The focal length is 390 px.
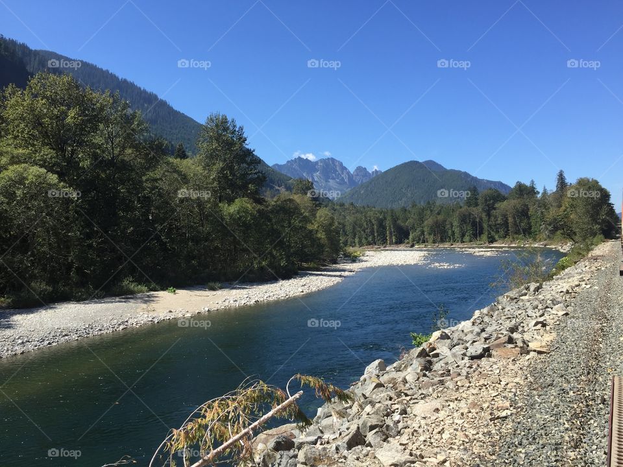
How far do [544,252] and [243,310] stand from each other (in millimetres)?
57339

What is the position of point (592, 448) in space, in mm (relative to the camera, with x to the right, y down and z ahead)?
(3489, 2674, 4891)

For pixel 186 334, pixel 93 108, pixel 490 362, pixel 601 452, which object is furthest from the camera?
pixel 93 108

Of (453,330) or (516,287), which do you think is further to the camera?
(516,287)

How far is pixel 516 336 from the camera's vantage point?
36.7ft

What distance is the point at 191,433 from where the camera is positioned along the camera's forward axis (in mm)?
4453

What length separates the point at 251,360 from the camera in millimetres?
15797

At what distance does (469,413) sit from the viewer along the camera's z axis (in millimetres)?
6773

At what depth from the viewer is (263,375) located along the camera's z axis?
551 inches

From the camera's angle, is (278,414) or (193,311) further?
(193,311)

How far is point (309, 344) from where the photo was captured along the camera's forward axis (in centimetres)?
1772

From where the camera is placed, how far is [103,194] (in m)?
31.6

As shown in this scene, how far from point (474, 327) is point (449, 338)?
1157mm

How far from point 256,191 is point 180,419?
3962 centimetres

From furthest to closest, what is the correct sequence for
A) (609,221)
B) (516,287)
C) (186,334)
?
(609,221), (516,287), (186,334)

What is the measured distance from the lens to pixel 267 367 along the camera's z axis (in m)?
14.9

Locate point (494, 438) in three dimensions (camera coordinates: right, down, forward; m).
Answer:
(2.68, 3.01, 5.78)

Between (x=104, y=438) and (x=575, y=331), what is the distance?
40.9 feet

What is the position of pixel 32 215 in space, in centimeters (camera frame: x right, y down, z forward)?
(-1724, -114, 2433)

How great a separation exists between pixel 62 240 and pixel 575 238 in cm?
6474

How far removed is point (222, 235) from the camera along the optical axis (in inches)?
1592

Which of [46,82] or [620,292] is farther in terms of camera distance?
[46,82]

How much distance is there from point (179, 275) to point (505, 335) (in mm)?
29997
